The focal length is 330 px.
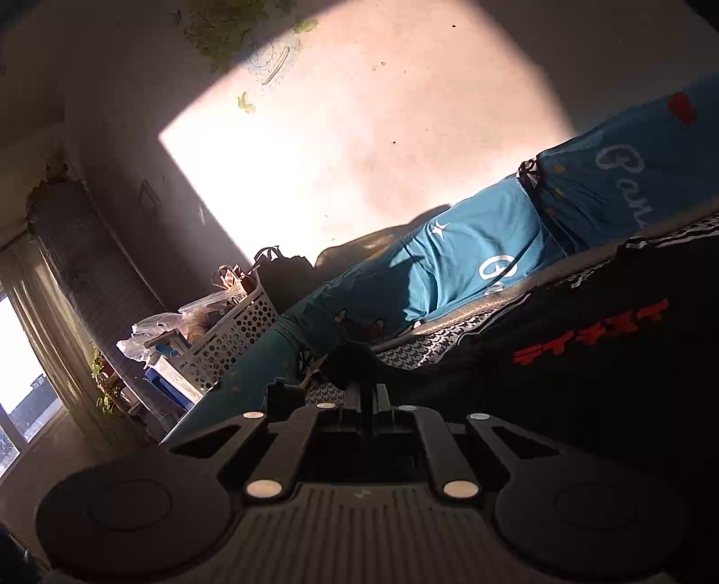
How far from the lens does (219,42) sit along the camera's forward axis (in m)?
0.602

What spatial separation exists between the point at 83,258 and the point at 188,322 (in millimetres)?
997

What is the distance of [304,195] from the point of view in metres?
0.802

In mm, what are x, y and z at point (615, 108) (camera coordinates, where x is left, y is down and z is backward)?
(-439, -351, -370)

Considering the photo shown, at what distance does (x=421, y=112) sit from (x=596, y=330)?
49.8 cm

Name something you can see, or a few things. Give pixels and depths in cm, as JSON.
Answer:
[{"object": "black shirt", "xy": [584, 360], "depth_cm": 31.8}]

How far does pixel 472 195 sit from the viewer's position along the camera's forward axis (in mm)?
614

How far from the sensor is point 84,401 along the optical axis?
5.817 feet

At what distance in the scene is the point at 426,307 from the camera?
2.241 feet

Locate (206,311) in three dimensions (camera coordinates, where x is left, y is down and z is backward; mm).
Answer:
(424, -4, -853)

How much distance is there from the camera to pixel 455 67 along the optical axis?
0.478 m

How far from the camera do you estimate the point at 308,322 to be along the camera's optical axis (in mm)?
903

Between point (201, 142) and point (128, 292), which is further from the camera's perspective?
point (128, 292)

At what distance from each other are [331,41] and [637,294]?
0.709 m

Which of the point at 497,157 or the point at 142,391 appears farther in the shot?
the point at 142,391

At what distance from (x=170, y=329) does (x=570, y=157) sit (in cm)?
93.0

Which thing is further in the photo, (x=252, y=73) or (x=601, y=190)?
(x=252, y=73)

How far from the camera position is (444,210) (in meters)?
0.665
